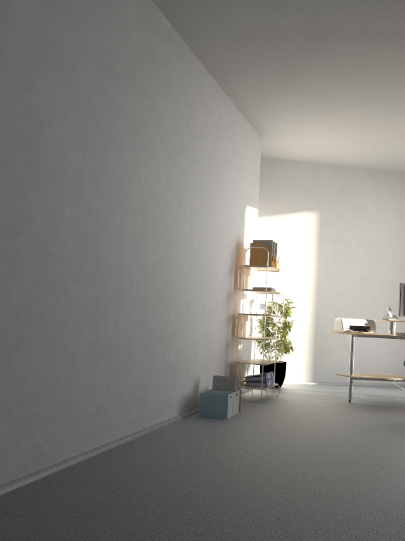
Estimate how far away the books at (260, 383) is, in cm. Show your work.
Opposite edges: (244, 381), (274, 383)
Actual size ≈ 31.8 cm
Size in the image = √((274 - 244)² + (383 - 381)²) = 30 px
Focal length ≈ 620 px
Distance from the camera = focal length × actual size / size in the image = 620 × 31.8 / 30 = 657.2 cm
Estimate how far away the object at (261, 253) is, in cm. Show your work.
Opposite edges: (250, 254), (275, 254)
Actual size ≈ 27.6 cm
Size in the image = 275 - 250 = 25 px
Distance from the camera = focal length × actual size / size in the image = 620 × 27.6 / 25 = 684.5 cm
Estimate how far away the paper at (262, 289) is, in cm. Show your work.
Opposite edges: (252, 289), (275, 289)
Actual size ≈ 26.0 cm
Size in the image = 275 - 252 = 23 px
Distance from the camera = focal length × actual size / size in the image = 620 × 26.0 / 23 = 700.9 cm
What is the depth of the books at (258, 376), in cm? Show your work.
Opposite edges: (244, 378), (274, 376)
Actual size ≈ 31.3 cm
Size in the image = √((274 - 244)² + (378 - 376)²) = 30 px
Distance from the camera = focal length × actual size / size in the image = 620 × 31.3 / 30 = 646.9 cm
